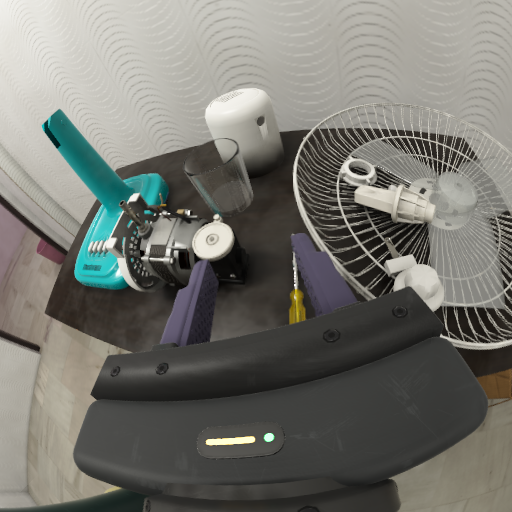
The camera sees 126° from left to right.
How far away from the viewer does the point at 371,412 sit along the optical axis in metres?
0.035

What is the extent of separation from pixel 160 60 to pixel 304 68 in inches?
14.00

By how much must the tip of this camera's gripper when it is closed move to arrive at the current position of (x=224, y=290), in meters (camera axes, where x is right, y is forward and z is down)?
(-0.037, 0.129, 0.040)

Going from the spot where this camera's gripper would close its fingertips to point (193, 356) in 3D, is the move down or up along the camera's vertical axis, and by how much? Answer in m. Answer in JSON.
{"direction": "down", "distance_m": 0.027}

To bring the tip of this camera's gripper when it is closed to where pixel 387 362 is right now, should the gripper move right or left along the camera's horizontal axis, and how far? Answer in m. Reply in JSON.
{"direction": "right", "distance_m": 0.032}

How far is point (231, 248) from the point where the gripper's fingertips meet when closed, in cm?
7.0

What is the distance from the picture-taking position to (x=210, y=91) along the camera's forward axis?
0.480 metres

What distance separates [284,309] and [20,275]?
3695 mm

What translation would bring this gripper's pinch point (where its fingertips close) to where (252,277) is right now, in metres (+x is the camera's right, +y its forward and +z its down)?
(-0.002, 0.128, 0.023)

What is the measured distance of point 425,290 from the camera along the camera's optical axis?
0.547 feet

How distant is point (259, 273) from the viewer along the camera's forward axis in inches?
11.08

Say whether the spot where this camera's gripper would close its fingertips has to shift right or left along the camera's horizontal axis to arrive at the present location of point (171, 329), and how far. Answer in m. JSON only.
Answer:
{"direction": "left", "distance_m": 0.036}

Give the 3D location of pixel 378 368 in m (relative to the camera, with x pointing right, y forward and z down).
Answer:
(0.027, 0.043, 0.025)

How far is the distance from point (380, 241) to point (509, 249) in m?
0.225

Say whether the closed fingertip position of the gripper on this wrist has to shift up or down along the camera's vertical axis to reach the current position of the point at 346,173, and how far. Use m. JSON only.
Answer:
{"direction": "up", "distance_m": 0.117}

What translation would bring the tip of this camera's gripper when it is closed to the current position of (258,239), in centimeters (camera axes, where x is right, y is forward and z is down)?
(0.5, 15.5, -2.5)

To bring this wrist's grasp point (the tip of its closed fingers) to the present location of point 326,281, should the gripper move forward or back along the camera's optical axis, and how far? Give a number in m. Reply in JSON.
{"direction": "back", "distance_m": 0.058}

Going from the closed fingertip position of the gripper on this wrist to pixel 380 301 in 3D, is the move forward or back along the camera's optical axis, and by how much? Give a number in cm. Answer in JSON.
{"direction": "back", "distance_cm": 9.2}

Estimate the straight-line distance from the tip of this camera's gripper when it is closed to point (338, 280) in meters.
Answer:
0.070

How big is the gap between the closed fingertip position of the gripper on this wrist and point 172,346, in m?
0.084
